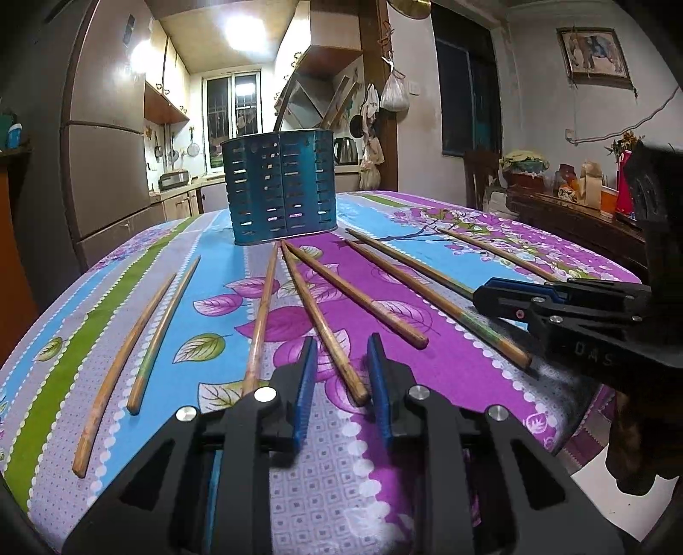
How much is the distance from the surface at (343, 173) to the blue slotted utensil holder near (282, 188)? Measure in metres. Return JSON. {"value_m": 1.38}
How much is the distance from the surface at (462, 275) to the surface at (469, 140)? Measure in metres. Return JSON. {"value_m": 1.93}
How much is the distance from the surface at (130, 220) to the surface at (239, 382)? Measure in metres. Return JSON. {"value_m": 1.00}
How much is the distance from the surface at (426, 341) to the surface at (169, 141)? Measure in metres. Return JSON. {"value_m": 3.56}
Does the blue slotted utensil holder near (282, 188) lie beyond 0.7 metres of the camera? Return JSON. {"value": false}
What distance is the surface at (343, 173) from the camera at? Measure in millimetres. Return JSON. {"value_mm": 1566}
